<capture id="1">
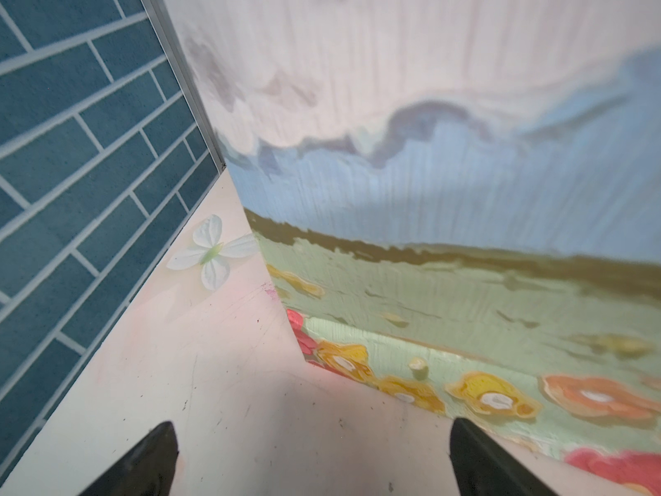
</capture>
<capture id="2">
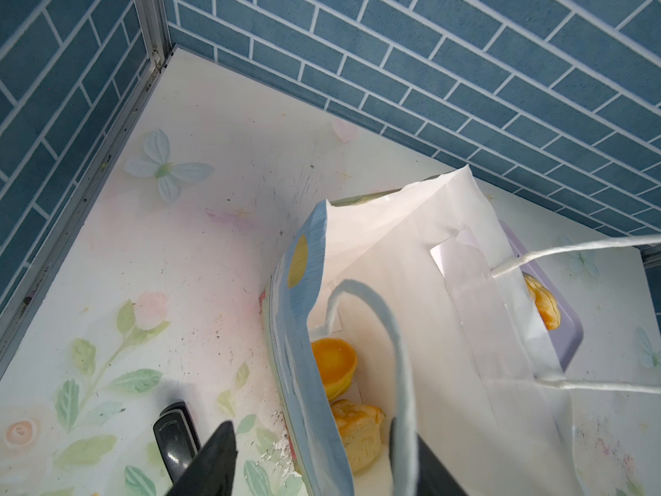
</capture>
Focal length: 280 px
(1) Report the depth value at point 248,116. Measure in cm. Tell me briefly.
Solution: 49.3 cm, roughly.
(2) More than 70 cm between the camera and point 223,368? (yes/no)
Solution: No.
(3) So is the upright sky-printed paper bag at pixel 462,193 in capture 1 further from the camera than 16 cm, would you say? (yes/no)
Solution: No.
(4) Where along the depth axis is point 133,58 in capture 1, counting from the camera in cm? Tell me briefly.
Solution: It's roughly 33.8 cm from the lens.
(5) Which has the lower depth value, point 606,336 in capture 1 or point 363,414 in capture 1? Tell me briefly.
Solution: That would be point 606,336 in capture 1.
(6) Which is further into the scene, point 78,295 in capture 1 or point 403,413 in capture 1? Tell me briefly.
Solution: point 78,295 in capture 1
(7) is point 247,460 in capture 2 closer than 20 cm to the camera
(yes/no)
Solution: No.
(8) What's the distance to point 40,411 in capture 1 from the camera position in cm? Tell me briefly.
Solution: Maybe 22.7 cm.
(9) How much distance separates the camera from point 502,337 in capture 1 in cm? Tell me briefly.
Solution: Looks like 9.3 cm.
